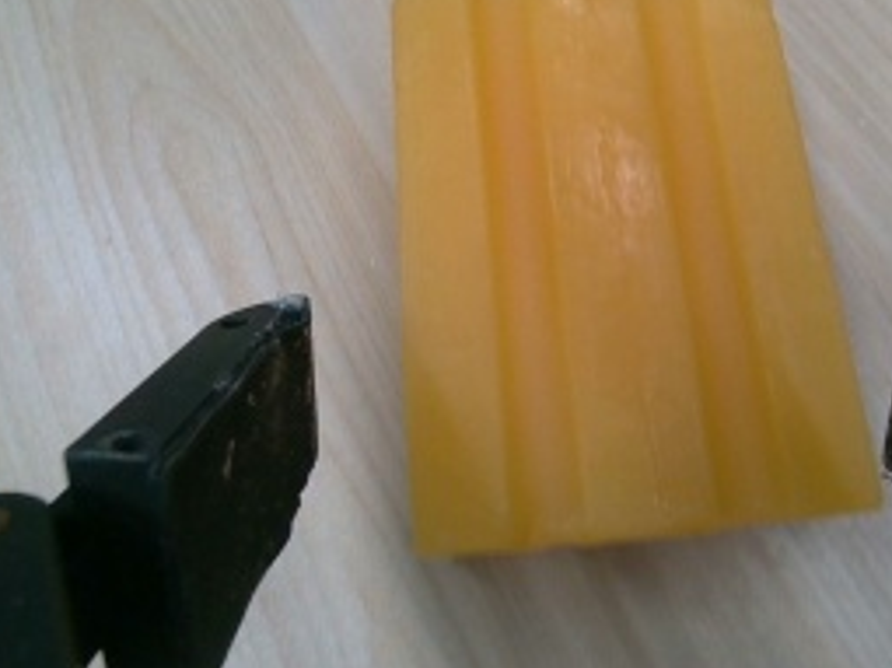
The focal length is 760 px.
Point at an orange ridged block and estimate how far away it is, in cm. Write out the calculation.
Position in the image: (624, 236)
Edges: (403, 259), (818, 227)
Apparent span = sqrt((818 - 403)^2 + (259 - 227)^2) = 416 px
Actual span ≈ 7.0 cm
Distance from the camera = focal length * actual span / apparent span = 760 * 7.0 / 416 = 12.8 cm
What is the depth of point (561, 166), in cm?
13.1
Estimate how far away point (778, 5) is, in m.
0.174
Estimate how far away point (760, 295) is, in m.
0.126
